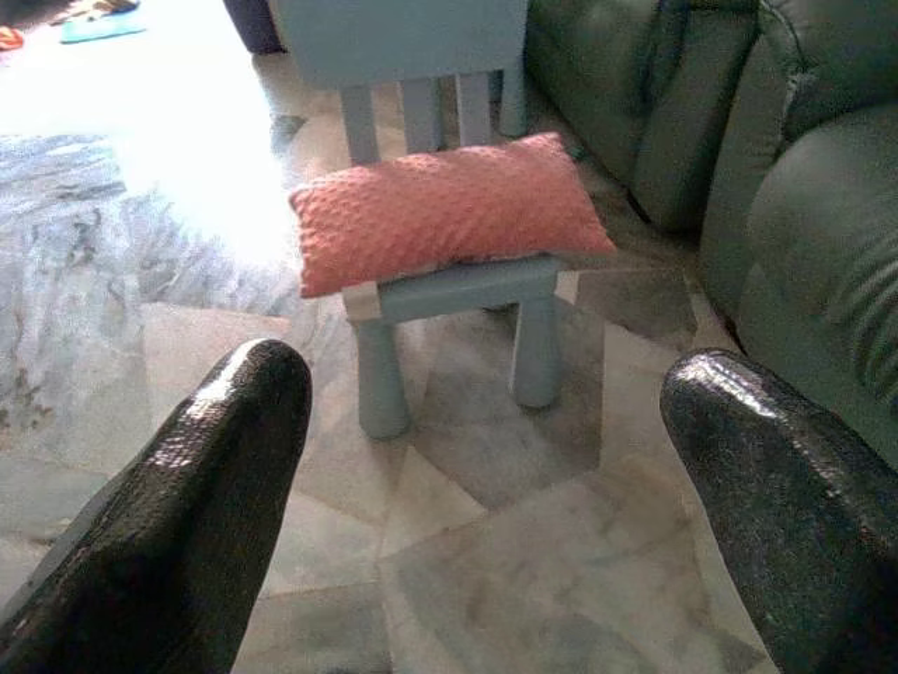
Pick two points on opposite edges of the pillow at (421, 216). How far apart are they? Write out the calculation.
Real size ≈ 39.8 cm
Edge pixels: (300, 235), (584, 191)
Size in pixels = sqrt((584 - 300)^2 + (235 - 191)^2) = 287 px
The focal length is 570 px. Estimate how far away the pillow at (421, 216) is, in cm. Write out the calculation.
Depth = focal length * real size / size in pixels = 570 * 39.8 / 287 = 79.0 cm
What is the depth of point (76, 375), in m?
1.071
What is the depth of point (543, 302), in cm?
83.9
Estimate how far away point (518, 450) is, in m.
0.931
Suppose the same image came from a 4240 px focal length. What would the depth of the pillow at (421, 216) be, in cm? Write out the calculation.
Depth = focal length * real size / size in pixels = 4240 * 39.8 / 287 = 588.0 cm
